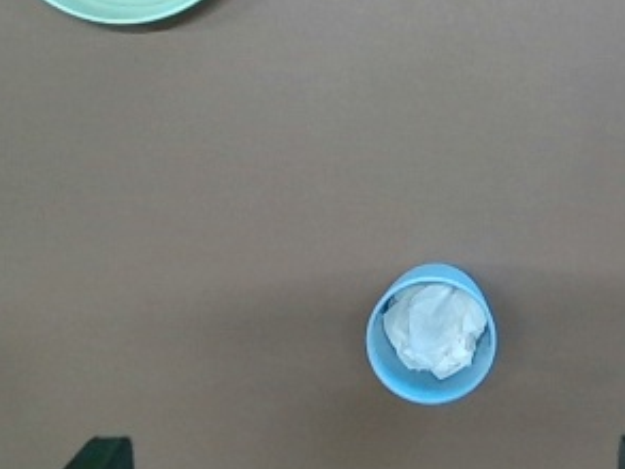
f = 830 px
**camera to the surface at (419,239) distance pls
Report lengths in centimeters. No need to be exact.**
Its depth is about 60 centimeters.

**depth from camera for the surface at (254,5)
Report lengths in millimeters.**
I'd estimate 594 millimeters.

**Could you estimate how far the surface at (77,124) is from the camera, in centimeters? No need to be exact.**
Somewhere near 63 centimeters.

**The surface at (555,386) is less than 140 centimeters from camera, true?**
yes

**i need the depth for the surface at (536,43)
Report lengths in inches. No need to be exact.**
Around 22 inches.

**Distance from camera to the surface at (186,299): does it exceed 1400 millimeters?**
no

